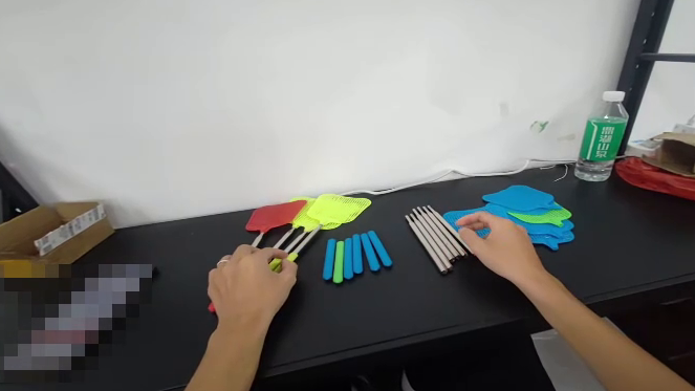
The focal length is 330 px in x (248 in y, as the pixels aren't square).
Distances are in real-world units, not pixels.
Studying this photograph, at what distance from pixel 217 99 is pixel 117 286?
0.394 meters

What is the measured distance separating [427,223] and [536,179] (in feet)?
1.057

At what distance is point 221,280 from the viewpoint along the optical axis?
0.424 metres

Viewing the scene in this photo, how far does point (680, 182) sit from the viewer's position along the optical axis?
48.8 centimetres

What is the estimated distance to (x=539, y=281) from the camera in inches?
13.89

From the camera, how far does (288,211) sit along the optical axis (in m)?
0.651

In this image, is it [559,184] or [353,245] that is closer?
[353,245]

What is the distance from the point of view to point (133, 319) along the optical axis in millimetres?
546

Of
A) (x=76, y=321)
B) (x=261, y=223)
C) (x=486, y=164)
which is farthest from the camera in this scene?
(x=486, y=164)

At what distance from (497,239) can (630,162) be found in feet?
1.451

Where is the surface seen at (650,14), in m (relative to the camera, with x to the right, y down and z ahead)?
(0.534, -0.422, 0.475)

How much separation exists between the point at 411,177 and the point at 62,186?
628 mm

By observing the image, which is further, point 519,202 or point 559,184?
point 559,184

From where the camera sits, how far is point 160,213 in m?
0.707

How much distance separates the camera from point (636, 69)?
542mm

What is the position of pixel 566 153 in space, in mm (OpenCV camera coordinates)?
(509, -126, 703)

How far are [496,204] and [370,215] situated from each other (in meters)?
0.223

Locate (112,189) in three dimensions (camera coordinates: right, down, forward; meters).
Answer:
(-0.418, -0.020, 0.680)

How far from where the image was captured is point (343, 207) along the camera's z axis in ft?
2.084

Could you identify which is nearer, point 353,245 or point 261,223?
point 353,245

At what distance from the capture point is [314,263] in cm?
50.8

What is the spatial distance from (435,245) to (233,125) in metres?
0.440

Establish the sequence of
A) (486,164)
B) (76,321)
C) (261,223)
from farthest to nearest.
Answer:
(486,164)
(261,223)
(76,321)
